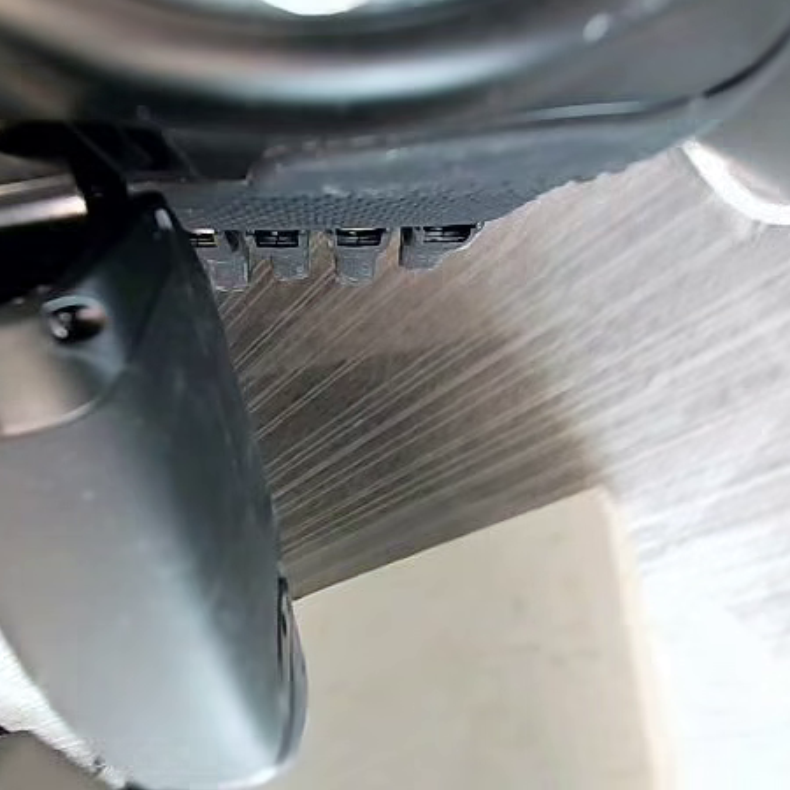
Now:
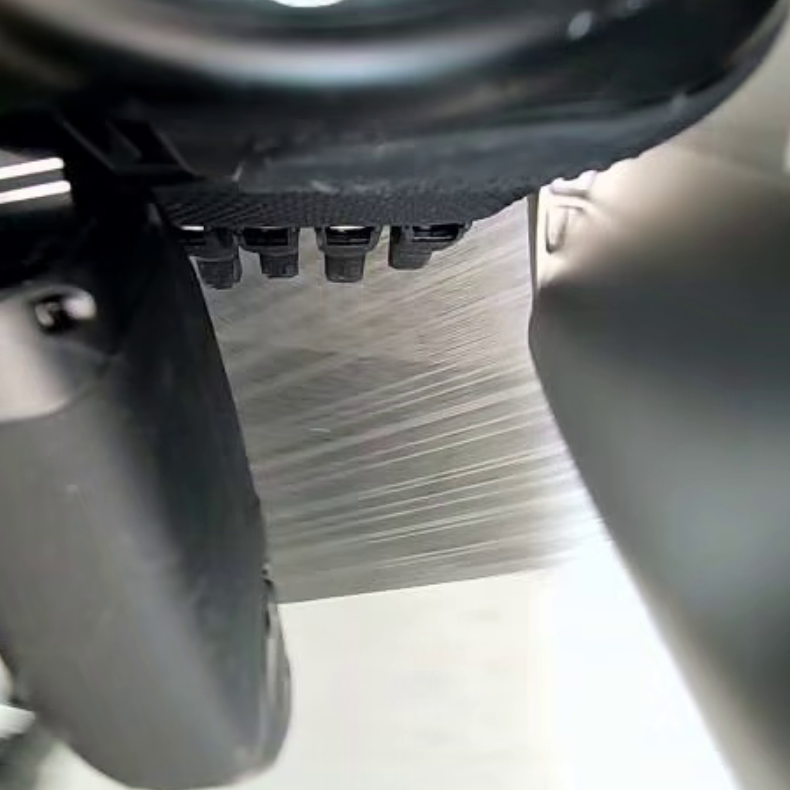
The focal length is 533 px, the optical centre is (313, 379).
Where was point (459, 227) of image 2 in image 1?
on the gripper
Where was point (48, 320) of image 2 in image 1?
on the gripper
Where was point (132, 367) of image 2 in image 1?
on the gripper
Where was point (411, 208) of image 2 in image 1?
on the gripper
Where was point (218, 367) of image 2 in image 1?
on the gripper
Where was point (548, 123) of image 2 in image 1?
on the gripper
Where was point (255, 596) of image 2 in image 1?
on the gripper
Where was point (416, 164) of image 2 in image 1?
on the gripper
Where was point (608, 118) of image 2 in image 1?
on the gripper
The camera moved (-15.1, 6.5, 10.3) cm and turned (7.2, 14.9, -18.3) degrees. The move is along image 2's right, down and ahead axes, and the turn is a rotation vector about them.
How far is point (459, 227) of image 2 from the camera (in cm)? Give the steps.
Match in image 1: it moves with the camera, so can't triangulate
Depth ~ 10.5 cm
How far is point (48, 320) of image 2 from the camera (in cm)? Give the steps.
Match in image 1: it moves with the camera, so can't triangulate
Depth ~ 5.8 cm
